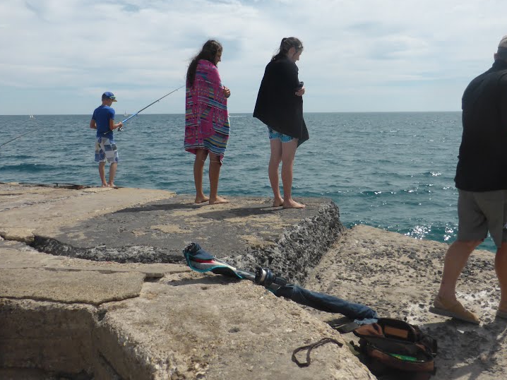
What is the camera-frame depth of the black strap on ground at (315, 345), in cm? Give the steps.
Edges: (293, 362), (335, 338)
Physical size across the line of sight ≈ 17.8 cm
Size in the image = √((335 − 293)² + (362 − 338)²) = 48 px
Focal length ≈ 490 px
Distance from the camera = focal length × physical size / size in the image = 490 × 17.8 / 48 = 181.7 cm
